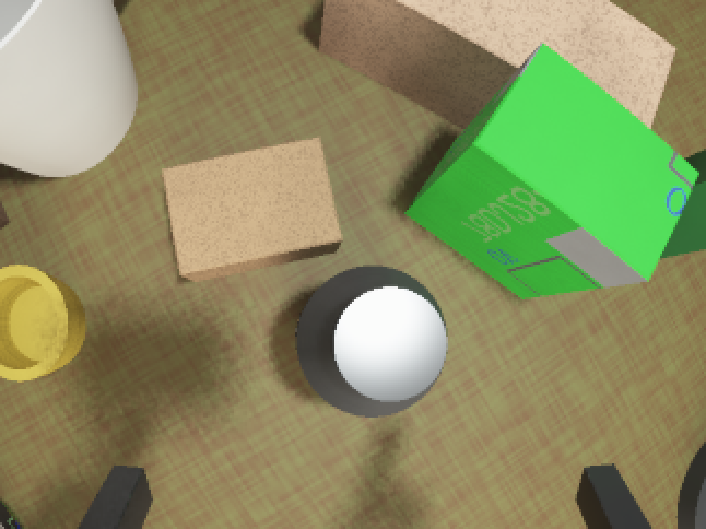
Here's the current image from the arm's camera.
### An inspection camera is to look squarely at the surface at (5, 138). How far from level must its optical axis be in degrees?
About 3 deg.

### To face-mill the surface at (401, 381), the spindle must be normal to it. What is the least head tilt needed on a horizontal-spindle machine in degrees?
About 90 deg.

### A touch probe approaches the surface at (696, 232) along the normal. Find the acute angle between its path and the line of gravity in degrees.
About 90 deg.

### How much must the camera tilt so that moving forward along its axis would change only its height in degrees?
About 9 deg.

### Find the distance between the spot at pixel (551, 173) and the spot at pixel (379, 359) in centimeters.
About 7 cm.

